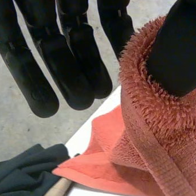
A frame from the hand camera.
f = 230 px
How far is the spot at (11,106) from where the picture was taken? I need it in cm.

59.4 centimeters

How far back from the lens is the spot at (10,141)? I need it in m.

0.589 meters

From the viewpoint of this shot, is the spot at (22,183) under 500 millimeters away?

Yes

